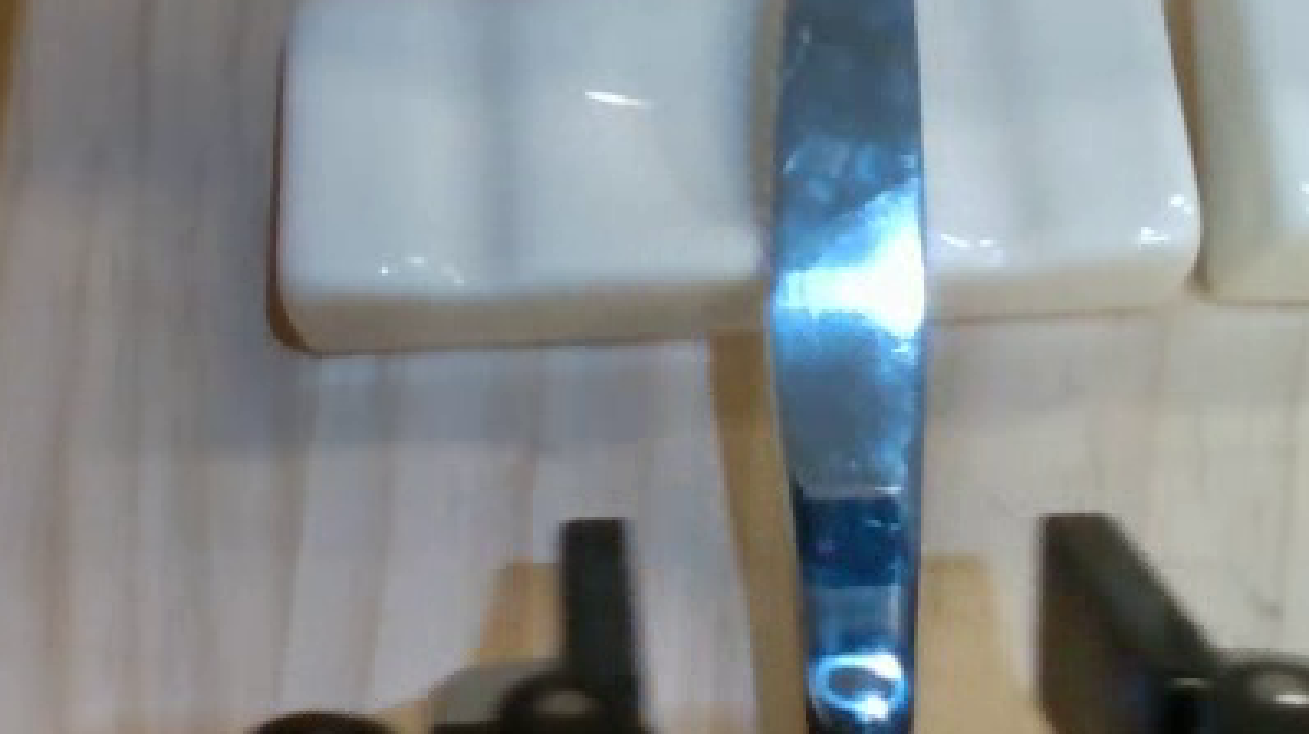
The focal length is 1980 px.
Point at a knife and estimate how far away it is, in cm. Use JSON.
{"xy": [850, 172], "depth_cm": 23.1}
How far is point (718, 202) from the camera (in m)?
0.24
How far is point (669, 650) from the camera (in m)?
0.25
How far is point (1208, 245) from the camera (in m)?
0.24
